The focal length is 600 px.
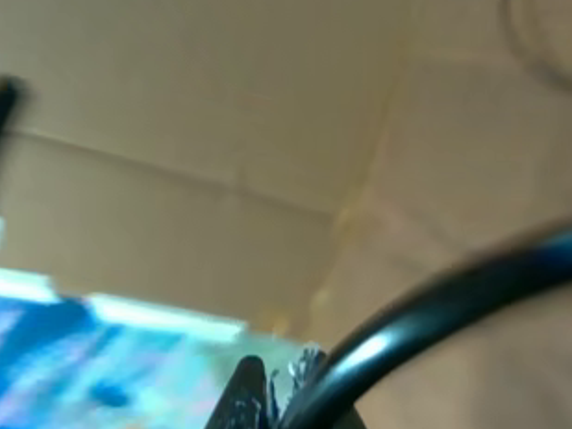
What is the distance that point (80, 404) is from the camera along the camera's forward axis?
910 mm

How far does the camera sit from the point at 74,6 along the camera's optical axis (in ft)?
2.484

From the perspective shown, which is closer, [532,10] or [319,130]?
[532,10]

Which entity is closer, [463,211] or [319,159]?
[463,211]

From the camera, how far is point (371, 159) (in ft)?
2.889

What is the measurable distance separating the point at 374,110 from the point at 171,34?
30.7 centimetres

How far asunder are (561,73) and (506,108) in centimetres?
7.3

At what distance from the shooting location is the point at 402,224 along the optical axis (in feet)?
2.431

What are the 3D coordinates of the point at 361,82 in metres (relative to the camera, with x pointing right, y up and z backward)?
(0.108, 0.190, -0.854)

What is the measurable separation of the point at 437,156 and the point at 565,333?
0.951ft

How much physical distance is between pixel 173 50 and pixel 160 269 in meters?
0.313

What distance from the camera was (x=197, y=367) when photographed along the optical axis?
938 mm

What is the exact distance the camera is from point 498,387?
0.518 metres

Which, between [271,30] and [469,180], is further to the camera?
[271,30]

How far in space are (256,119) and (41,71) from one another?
0.294 metres

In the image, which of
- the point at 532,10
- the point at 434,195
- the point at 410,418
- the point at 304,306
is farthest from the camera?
the point at 304,306

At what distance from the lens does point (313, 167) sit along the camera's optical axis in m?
0.878

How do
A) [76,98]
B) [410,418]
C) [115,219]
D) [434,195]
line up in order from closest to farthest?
[410,418] → [434,195] → [76,98] → [115,219]

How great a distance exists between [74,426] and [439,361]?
592mm

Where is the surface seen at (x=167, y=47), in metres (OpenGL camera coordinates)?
(-0.160, 0.226, -0.794)

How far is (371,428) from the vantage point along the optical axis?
699 millimetres

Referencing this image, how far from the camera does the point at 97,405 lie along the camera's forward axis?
3.011ft

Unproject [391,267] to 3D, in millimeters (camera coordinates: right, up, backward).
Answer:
(128, -64, -743)
